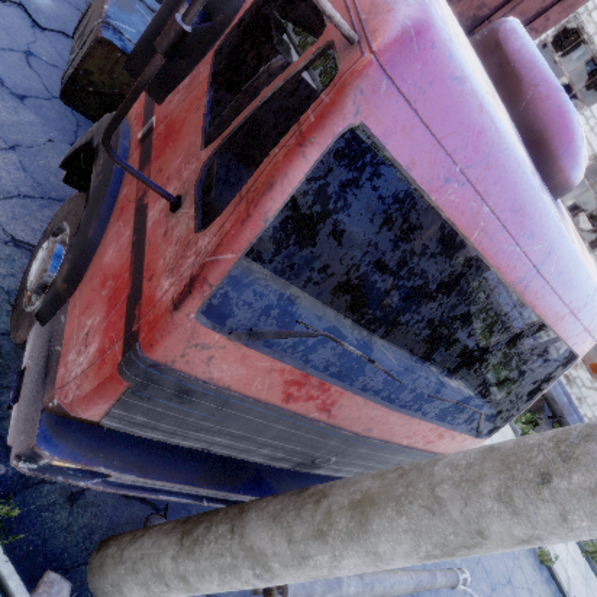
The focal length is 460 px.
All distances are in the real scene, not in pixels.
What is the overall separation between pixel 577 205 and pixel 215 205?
3718cm

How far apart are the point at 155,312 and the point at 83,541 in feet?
8.51

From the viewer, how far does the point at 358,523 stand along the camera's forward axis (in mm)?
2093

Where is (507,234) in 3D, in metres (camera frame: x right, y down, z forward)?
(0.96, -0.29, 2.13)

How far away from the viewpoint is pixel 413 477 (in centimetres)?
206

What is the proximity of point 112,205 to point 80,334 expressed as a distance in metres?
0.78

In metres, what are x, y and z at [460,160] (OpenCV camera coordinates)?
(0.62, -0.52, 1.81)

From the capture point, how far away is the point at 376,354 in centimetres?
251

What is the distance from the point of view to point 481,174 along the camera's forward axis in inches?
74.4

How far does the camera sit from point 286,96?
9.09 feet

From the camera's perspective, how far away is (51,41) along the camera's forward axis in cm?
622

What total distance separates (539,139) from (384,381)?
1465 mm

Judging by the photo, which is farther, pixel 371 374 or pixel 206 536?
pixel 206 536

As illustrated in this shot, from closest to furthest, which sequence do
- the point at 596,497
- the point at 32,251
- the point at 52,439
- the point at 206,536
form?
the point at 596,497
the point at 52,439
the point at 206,536
the point at 32,251

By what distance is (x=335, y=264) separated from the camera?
407 centimetres

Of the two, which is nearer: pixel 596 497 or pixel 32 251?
pixel 596 497

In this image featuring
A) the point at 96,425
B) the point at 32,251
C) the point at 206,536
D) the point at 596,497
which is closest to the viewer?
the point at 596,497

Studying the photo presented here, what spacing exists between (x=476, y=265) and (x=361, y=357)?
2511 millimetres

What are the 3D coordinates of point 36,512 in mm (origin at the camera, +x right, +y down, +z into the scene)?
(-1891, 1563, 3308)

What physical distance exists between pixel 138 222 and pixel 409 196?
279 cm

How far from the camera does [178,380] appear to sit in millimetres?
1956

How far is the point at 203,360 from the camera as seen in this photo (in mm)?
1935

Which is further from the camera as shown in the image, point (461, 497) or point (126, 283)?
point (126, 283)
